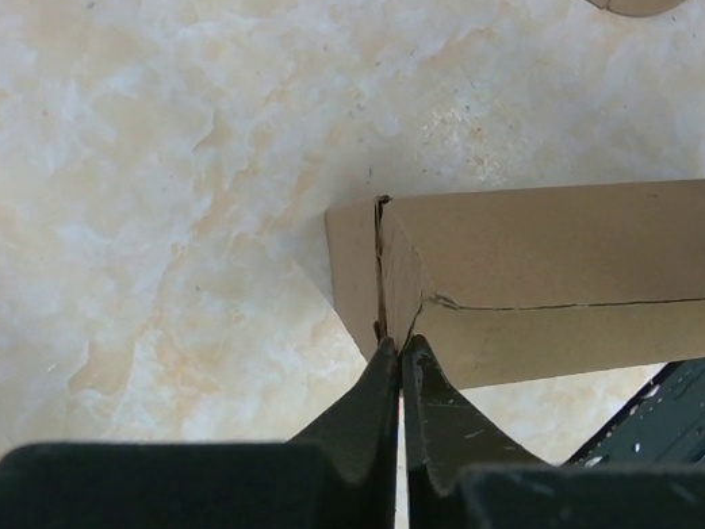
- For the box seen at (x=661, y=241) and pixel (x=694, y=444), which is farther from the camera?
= pixel (x=694, y=444)
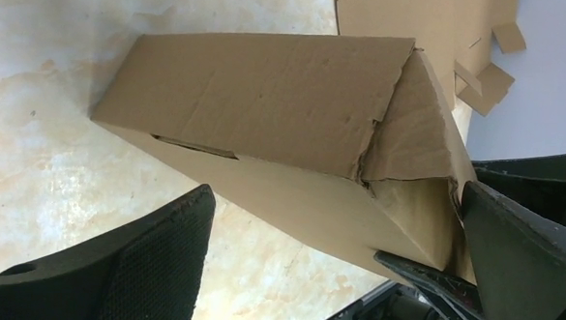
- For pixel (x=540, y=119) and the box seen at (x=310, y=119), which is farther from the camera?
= pixel (x=540, y=119)
